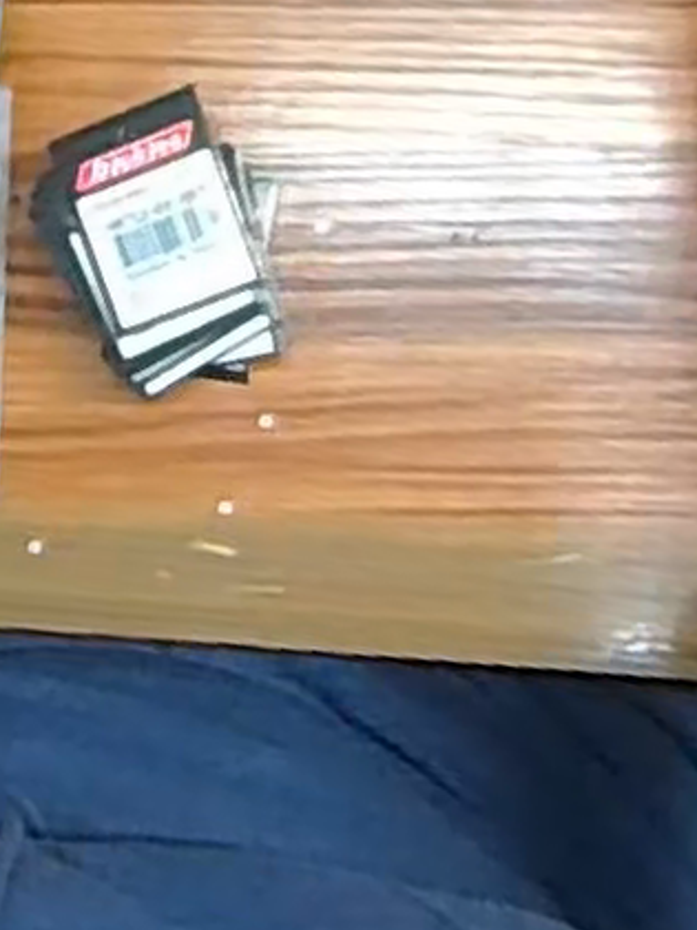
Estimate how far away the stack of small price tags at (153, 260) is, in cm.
39.9
